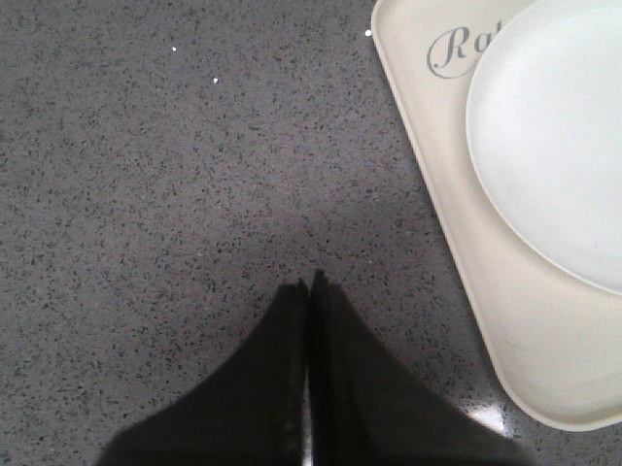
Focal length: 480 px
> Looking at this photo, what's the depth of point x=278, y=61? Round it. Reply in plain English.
The camera sees point x=278, y=61 at a depth of 31 cm.
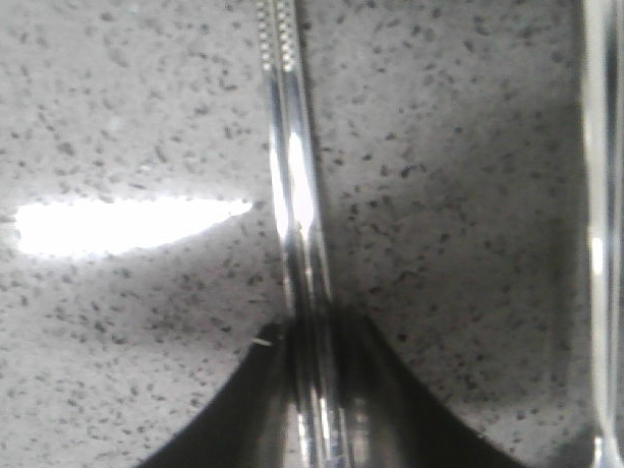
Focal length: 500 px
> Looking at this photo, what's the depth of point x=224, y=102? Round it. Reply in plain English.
The camera sees point x=224, y=102 at a depth of 11 cm.
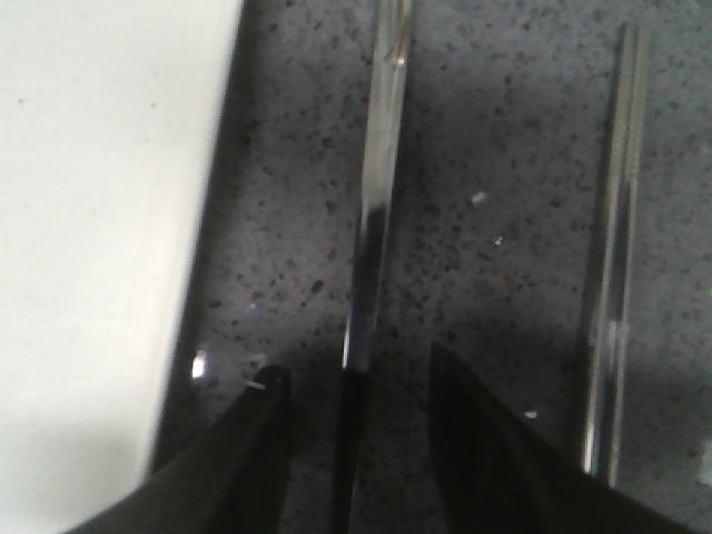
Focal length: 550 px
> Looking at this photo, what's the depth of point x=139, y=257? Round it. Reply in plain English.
The camera sees point x=139, y=257 at a depth of 12 cm.
